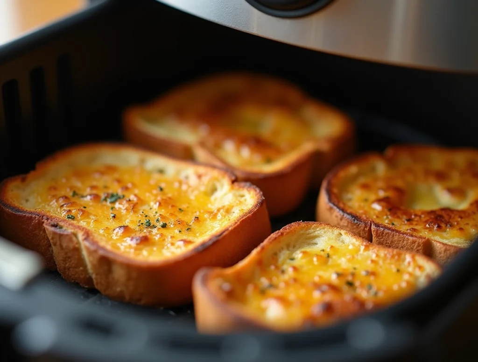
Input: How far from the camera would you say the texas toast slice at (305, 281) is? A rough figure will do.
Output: 39 cm
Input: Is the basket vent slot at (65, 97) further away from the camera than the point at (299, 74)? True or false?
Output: False
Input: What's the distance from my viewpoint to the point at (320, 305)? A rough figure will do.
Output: 37 cm
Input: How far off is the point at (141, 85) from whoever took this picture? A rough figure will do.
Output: 56 cm
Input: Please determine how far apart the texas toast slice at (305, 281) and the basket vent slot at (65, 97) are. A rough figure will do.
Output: 19 cm
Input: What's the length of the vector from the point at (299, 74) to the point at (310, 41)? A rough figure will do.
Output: 17 cm
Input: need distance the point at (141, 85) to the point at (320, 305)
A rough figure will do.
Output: 24 cm
